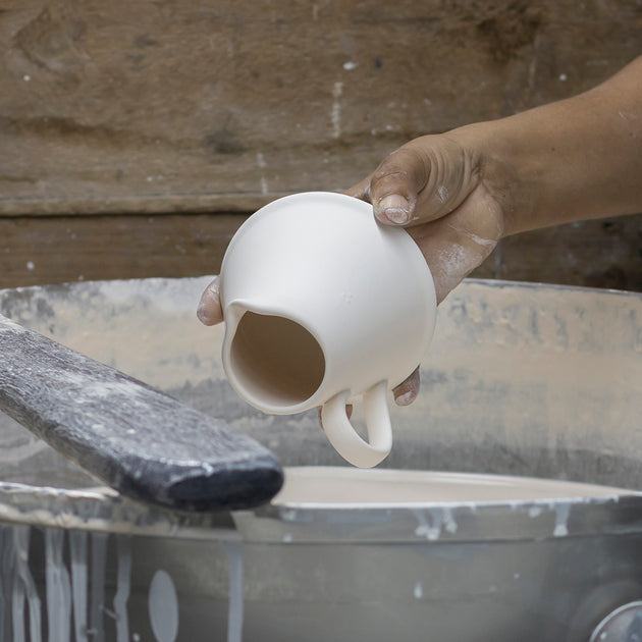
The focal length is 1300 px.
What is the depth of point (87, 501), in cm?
47.9
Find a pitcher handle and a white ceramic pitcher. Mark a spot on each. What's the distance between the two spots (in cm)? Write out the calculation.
Pitcher handle: at (351, 435), depth: about 58.0 cm
White ceramic pitcher: at (324, 314), depth: about 56.1 cm
Gap across the image: about 5.5 cm
Depth gap = 58.0 - 56.1 = 1.9 cm
Distance = sqrt(gap across the image^2 + depth gap^2) = sqrt(5.5^2 + 1.9^2) = 5.8 cm
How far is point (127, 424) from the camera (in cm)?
48.4
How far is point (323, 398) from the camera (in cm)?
57.8
